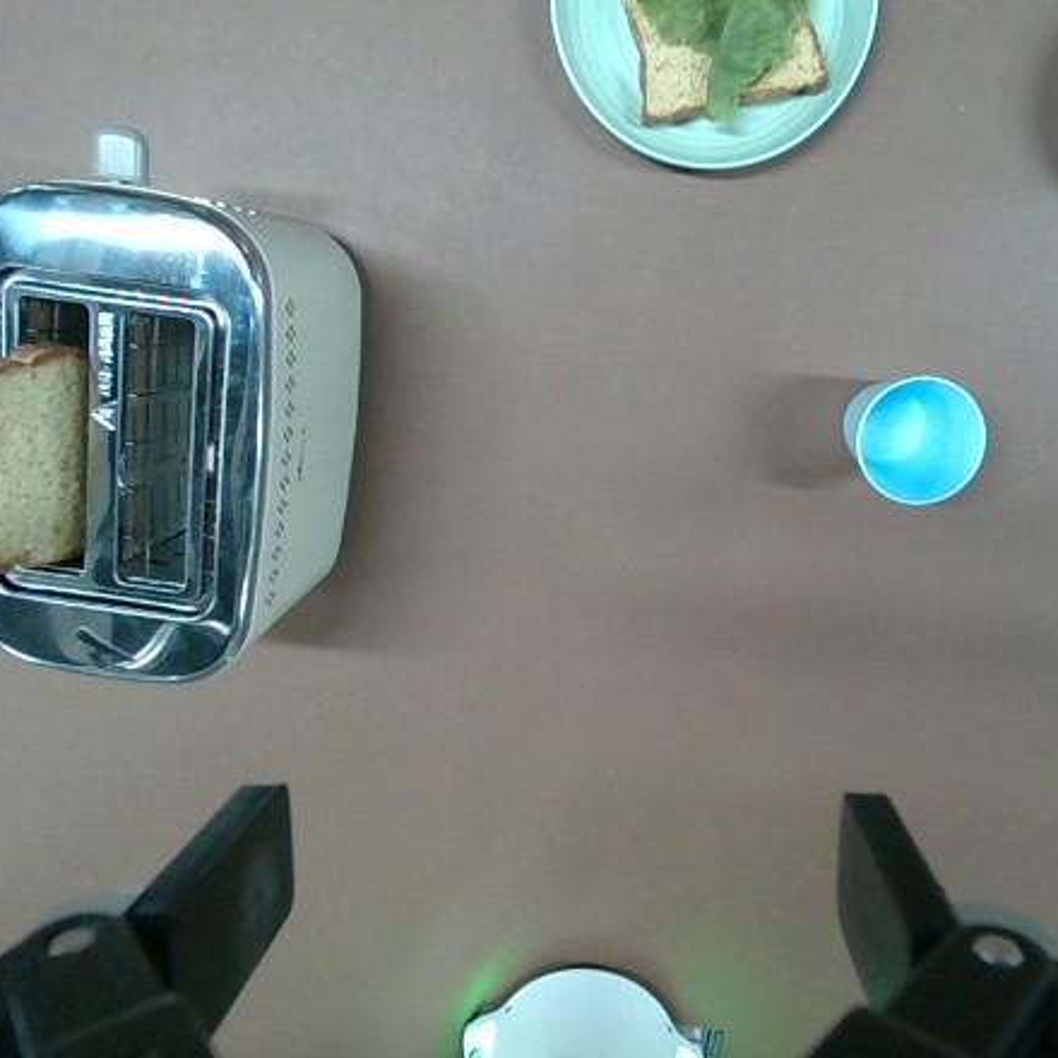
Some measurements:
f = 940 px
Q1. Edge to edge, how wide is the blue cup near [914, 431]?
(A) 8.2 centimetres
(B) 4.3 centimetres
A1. A

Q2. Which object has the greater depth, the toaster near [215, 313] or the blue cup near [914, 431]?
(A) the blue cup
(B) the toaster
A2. A

